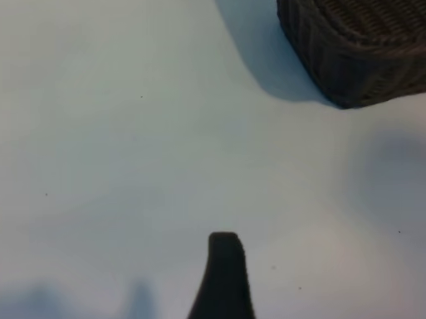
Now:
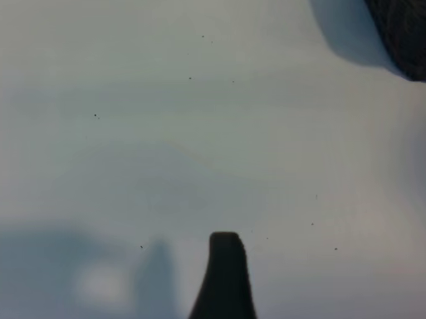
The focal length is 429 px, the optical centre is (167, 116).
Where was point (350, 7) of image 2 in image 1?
[276, 47]
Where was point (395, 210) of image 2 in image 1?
[349, 239]
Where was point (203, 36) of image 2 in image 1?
[145, 97]
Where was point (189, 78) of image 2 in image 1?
[139, 141]
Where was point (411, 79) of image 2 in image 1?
[342, 108]
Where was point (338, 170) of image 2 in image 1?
[291, 209]
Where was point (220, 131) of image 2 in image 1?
[176, 190]
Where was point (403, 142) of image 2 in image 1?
[345, 170]
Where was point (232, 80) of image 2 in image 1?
[180, 137]
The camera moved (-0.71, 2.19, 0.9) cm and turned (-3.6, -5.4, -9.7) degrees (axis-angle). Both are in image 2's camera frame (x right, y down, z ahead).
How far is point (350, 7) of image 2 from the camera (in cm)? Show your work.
In image 1: (276, 47)
Lens distortion: small
Corrected for the turn = (276, 47) rotated by (3.6, 5.4, 9.7) degrees = (335, 40)
Parallax in y = 40 - 7 = 33 px
Pixels from centre = 40 - 116 = -76 px
Depth = (focal length * move down - pixels from centre * move ahead) / parallax = (429 * 2.19 - (-76) * 0.9) / 33 = (939.51 - (-68.4)) / 33 = 1007.91 / 33 = 30.5 cm
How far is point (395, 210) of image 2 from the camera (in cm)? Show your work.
In image 1: (349, 239)
Lens distortion: small
Corrected for the turn = (349, 239) rotated by (3.6, 5.4, 9.7) degrees = (373, 248)
Parallax in y = 248 - 210 = 38 px
Pixels from centre = 248 - 116 = 132 px
Depth = (focal length * move down - pixels from centre * move ahead) / parallax = (429 * 2.19 - 132 * 0.9) / 38 = (939.51 - 118.8) / 38 = 820.71 / 38 = 21.6 cm
